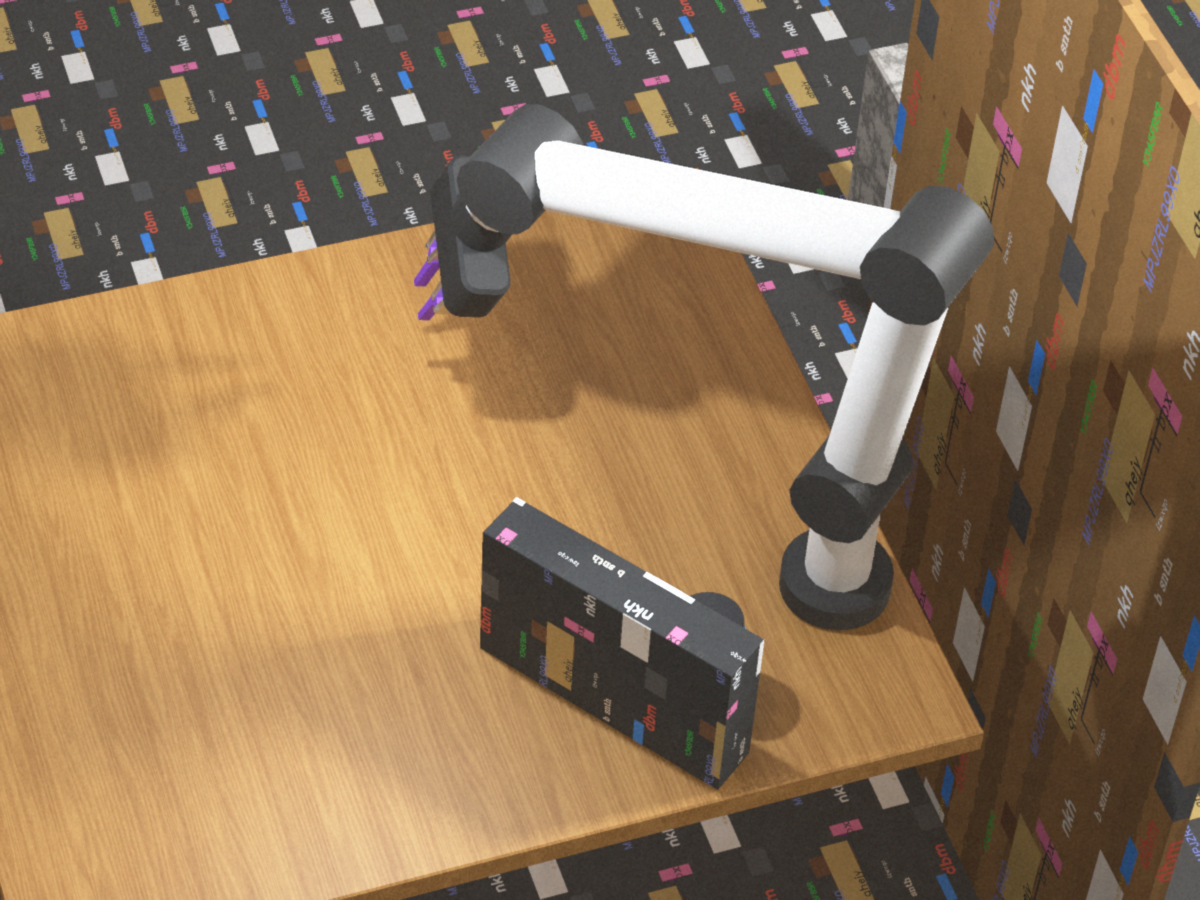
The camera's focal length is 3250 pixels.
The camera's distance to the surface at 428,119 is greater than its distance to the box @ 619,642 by 6.1 feet.
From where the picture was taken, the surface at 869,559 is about 10.4 feet away.
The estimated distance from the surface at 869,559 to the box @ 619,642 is 1.0 feet.
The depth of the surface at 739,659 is 9.7 feet.
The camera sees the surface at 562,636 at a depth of 10.1 feet.
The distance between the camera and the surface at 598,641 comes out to 10.0 feet.
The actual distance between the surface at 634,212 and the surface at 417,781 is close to 1.9 feet.
